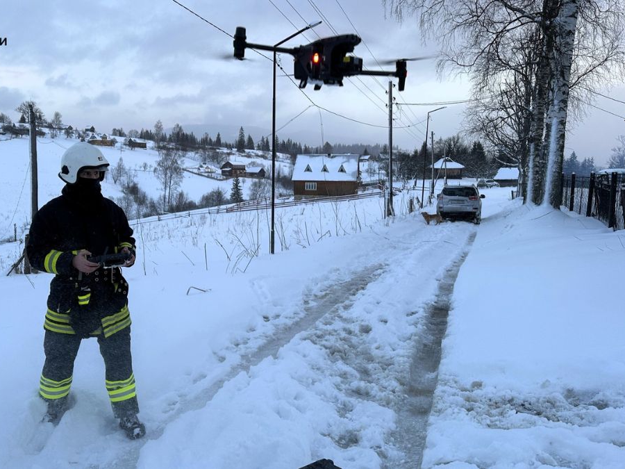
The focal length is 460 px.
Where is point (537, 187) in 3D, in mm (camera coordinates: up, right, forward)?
(1771, 8500, 18339)

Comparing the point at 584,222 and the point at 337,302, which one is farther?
the point at 584,222

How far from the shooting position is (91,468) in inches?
110

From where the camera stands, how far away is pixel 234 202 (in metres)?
64.5

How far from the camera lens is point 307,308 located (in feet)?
21.0

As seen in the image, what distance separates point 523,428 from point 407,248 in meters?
8.74

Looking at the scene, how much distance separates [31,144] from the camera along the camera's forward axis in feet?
39.9

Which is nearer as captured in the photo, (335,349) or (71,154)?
(71,154)

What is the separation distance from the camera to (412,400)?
12.7 feet

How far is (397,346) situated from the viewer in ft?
16.4

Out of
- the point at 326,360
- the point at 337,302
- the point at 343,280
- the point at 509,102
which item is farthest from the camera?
the point at 509,102

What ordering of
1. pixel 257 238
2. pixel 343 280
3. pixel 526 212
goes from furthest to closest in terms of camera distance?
pixel 526 212, pixel 257 238, pixel 343 280

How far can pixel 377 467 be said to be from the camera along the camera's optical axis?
2.94m

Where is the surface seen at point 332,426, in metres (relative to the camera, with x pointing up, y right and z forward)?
(-1.40, 0.14, 3.37)

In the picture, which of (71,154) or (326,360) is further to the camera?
(326,360)

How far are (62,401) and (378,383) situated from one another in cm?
255

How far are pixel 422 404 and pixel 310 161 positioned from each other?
6822cm

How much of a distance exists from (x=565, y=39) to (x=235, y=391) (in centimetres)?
1479

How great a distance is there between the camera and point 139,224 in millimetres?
30939

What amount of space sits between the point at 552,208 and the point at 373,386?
522 inches

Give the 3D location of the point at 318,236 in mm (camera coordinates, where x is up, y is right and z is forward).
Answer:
(-69, 174, 15180)

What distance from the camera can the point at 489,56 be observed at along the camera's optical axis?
15.0m

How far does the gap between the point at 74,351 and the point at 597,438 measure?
3.53 m
